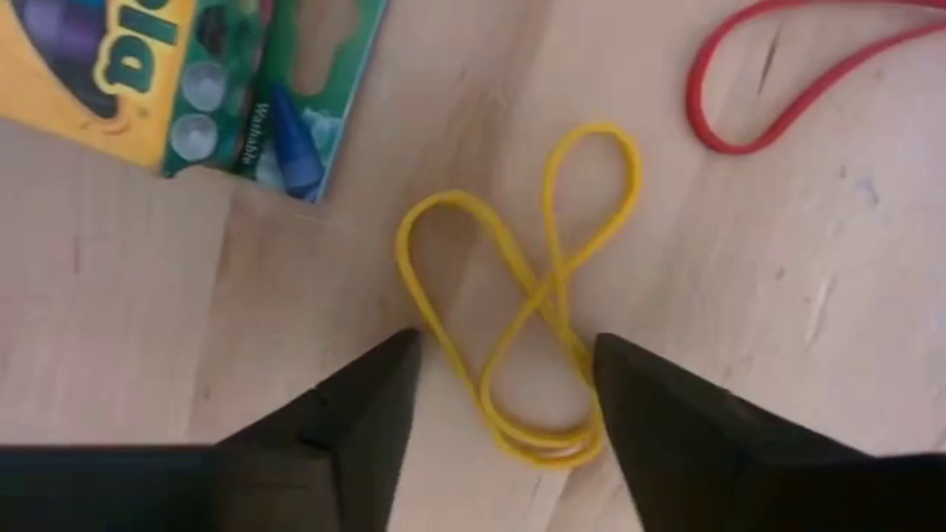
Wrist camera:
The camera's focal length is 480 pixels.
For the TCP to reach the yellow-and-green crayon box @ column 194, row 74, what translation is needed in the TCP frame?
0.051 m left; 0.058 m up; 0.021 m back
